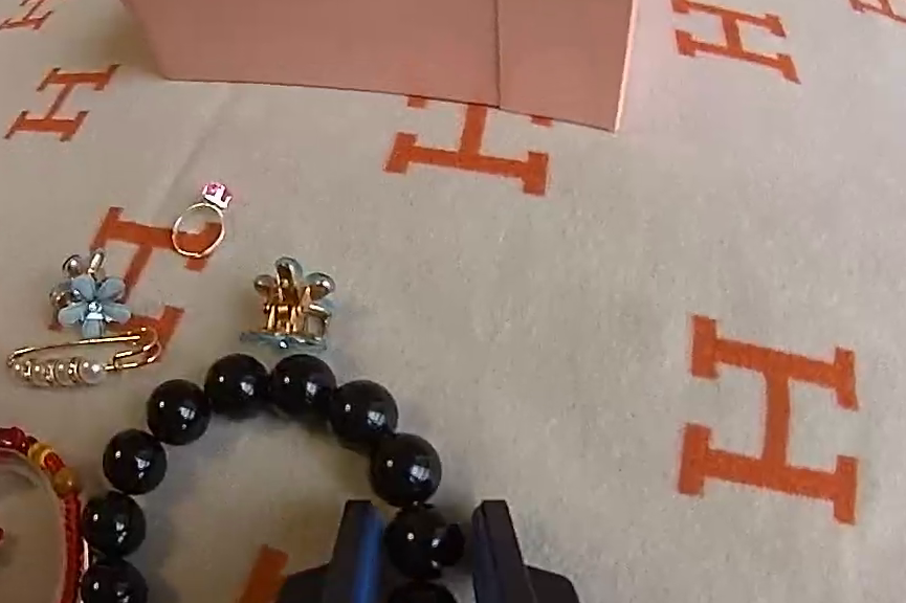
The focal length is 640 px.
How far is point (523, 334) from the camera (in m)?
0.15
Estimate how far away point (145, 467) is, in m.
0.13
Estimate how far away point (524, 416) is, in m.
0.14
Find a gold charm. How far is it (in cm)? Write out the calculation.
Location: (295, 299)
Edges: (281, 350), (300, 265)
Span in the image = √((300 - 281)² + (350 - 265)²) = 87 px
Real span ≈ 2.0 cm
Depth = focal length · real span / span in the image = 640 · 2.0 / 87 = 14.7 cm
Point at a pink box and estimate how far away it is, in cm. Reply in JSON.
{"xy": [511, 35], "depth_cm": 15.8}
